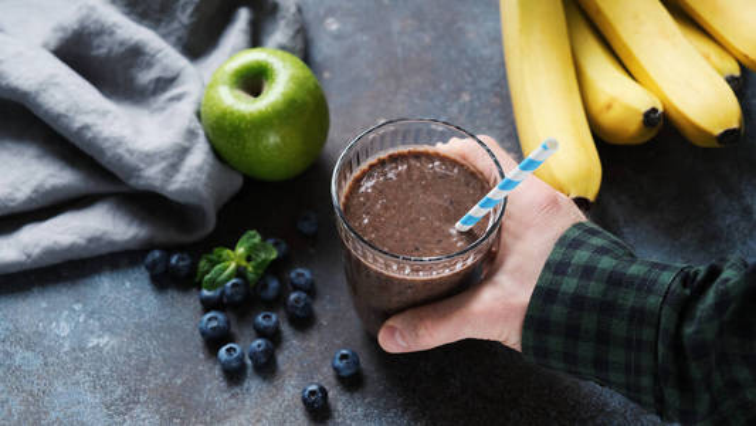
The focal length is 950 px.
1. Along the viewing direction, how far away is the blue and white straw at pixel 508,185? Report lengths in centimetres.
The blue and white straw at pixel 508,185 has a depth from the camera of 42.6 cm.
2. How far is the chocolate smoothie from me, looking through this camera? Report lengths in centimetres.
Looking through the camera, the chocolate smoothie is about 47.8 cm away.
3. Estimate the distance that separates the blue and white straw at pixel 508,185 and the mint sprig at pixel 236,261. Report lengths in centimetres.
The direct distance between the blue and white straw at pixel 508,185 and the mint sprig at pixel 236,261 works out to 18.9 cm.
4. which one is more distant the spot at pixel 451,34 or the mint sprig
Checking the spot at pixel 451,34 against the mint sprig, the farther from the camera turns out to be the spot at pixel 451,34.
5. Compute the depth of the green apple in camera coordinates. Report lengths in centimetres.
Measured from the camera, the green apple is 54.4 cm away.
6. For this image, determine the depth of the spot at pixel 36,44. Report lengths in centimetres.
The spot at pixel 36,44 has a depth from the camera of 57.2 cm.
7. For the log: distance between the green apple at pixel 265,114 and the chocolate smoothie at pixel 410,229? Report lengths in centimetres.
A string stretched from the green apple at pixel 265,114 to the chocolate smoothie at pixel 410,229 would measure 12.2 cm.
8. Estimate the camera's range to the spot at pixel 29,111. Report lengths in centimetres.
The camera sees the spot at pixel 29,111 at a depth of 57.4 cm.
